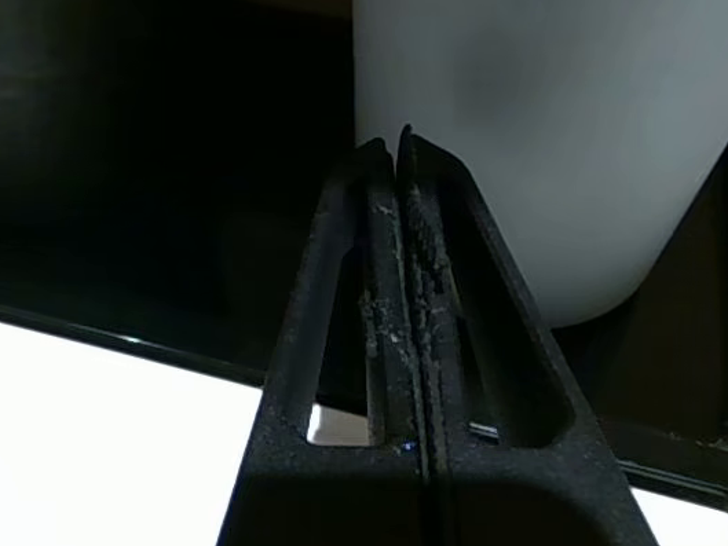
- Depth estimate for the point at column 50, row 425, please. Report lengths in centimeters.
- About 14.2 centimeters.
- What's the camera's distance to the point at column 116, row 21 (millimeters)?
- About 143 millimeters.
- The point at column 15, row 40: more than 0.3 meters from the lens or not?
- No.
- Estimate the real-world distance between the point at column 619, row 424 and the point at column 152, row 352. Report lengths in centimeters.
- About 7.9 centimeters.
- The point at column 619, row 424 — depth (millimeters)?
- About 152 millimeters.
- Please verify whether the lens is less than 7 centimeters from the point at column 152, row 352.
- No.
